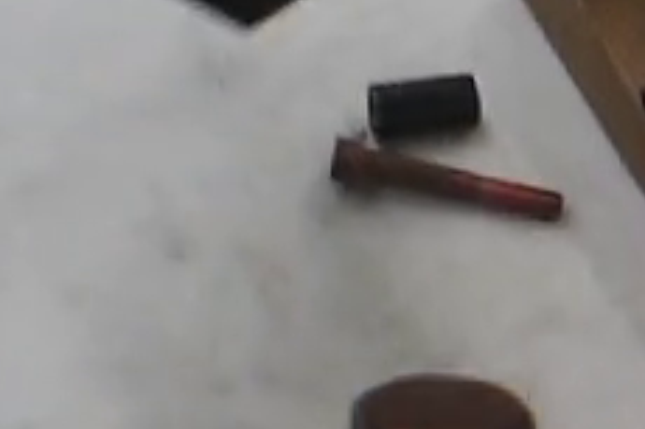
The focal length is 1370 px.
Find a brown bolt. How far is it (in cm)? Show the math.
Location: (360, 169)
Edge pixels: (331, 159), (560, 216)
Size in pixels = √((560 - 331)² + (216 - 159)²) = 236 px
Real size ≈ 7.4 cm
Distance = focal length × real size / size in pixels = 1370 × 7.4 / 236 = 43.0 cm
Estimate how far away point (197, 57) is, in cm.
44.6
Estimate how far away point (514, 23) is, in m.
0.462
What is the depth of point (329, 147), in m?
0.439
